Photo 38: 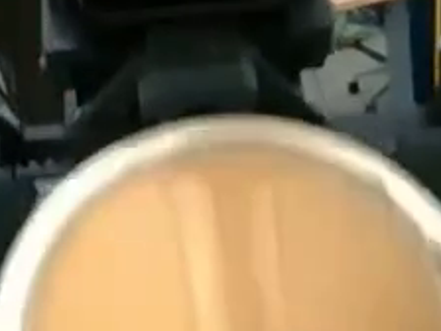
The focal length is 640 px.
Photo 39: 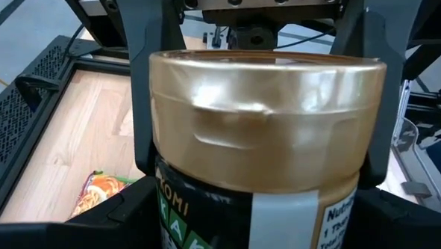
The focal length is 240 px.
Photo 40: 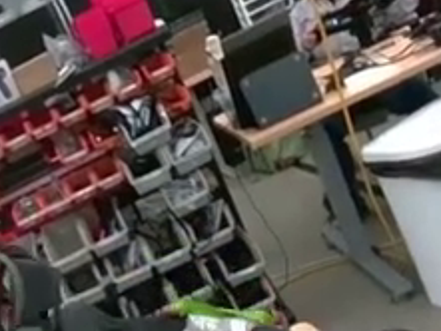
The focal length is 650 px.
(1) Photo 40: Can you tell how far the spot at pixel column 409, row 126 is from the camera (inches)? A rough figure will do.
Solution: 88 inches.
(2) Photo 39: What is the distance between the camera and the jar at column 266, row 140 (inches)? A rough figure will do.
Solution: 2 inches.
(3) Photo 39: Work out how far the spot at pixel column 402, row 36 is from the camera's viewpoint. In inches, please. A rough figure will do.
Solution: 3 inches.
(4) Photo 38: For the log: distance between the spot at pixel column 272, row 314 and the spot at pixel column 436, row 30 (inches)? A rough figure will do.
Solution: 95 inches.
